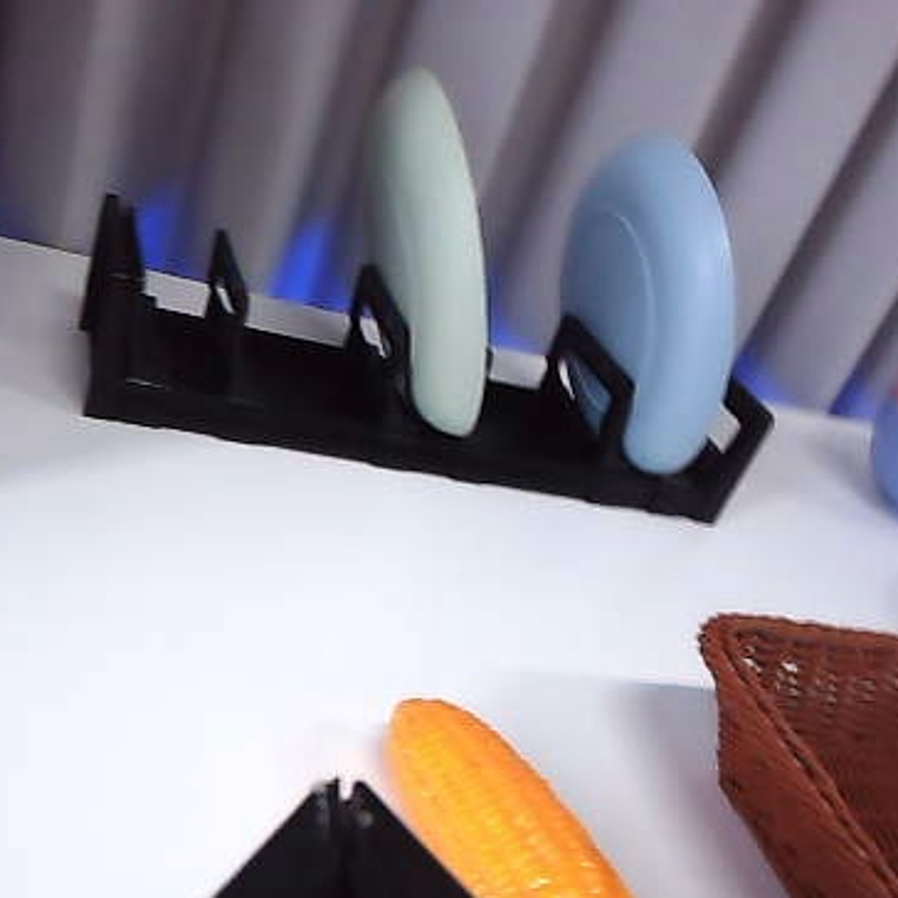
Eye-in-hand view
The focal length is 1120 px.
Is the corn at <484, 812> to the gripper's left or to its right? Tell me briefly. Answer: right
Need depth of the corn at <484, 812> from the camera. Tell me briefly. Answer: The depth is 37.3 centimetres.
